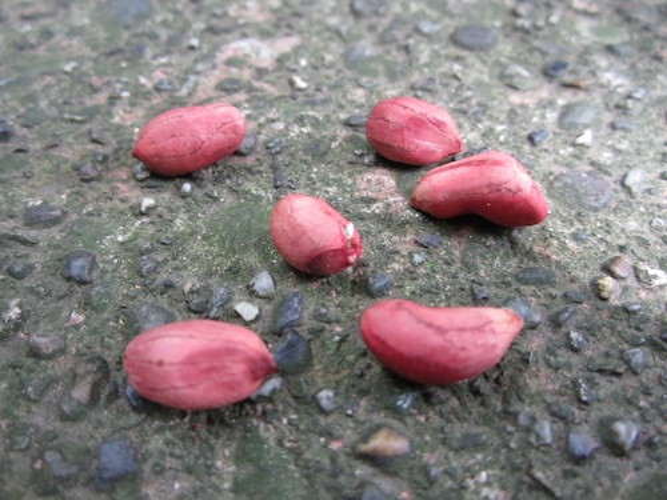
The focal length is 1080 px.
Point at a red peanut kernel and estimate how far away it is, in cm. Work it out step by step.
Position in the image: (438, 339)
Edge pixels: (362, 336), (511, 342)
Size in the image = √((511 − 362)² + (342 − 336)²) = 149 px
Real size ≈ 1.5 cm
Depth = focal length × real size / size in the image = 1080 × 1.5 / 149 = 10.9 cm
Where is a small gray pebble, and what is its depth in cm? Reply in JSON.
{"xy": [474, 38], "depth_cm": 16.6}
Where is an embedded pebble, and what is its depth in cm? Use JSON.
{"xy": [583, 190], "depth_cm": 13.9}
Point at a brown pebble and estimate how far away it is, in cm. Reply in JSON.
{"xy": [384, 444], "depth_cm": 11.0}
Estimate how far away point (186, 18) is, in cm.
17.0
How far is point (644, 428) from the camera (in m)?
0.112
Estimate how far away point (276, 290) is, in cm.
12.5
